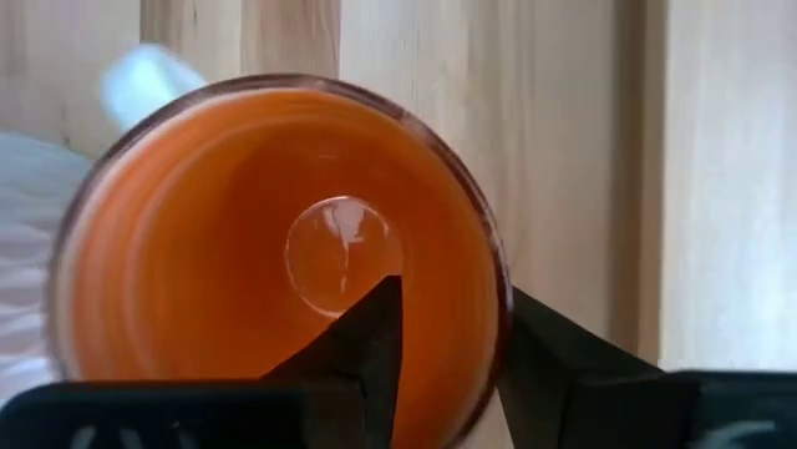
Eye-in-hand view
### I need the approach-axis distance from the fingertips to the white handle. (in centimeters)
8.9

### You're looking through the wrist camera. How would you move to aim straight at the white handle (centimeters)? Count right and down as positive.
-12.1, -5.4

